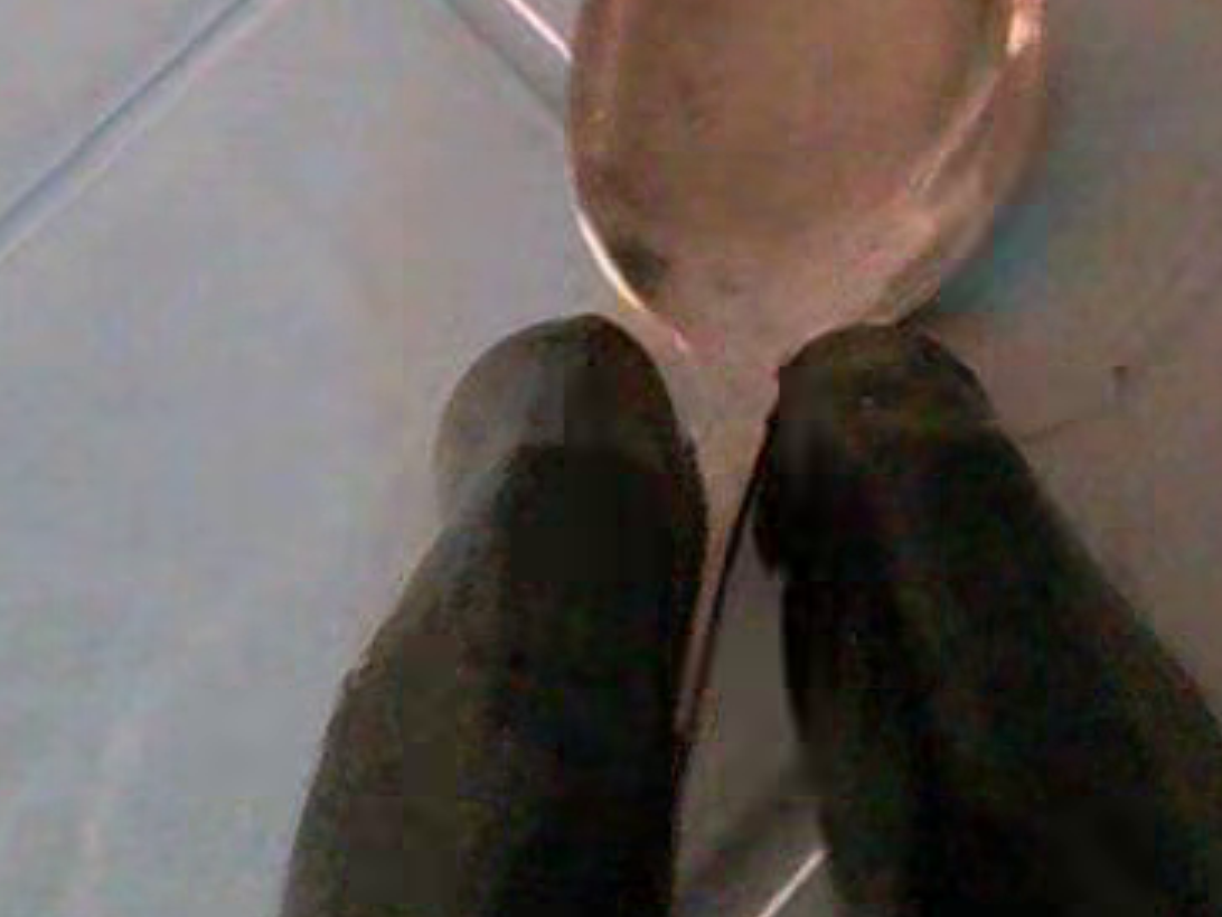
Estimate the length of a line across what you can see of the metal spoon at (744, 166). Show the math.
Actual span ≈ 3.6 cm
Edges: (574, 162), (1017, 174)
Span in pixels = sqrt((1017 - 574)^2 + (174 - 162)^2) = 443 px
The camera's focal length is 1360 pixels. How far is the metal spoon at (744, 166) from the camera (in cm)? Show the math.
Depth = focal length * actual span / span in pixels = 1360 * 3.6 / 443 = 11.1 cm
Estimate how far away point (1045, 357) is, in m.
0.10
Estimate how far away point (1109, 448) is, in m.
0.10
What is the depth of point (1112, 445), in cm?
10.0
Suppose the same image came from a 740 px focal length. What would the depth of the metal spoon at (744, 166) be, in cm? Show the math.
Depth = focal length * actual span / span in pixels = 740 * 3.6 / 443 = 6.0 cm
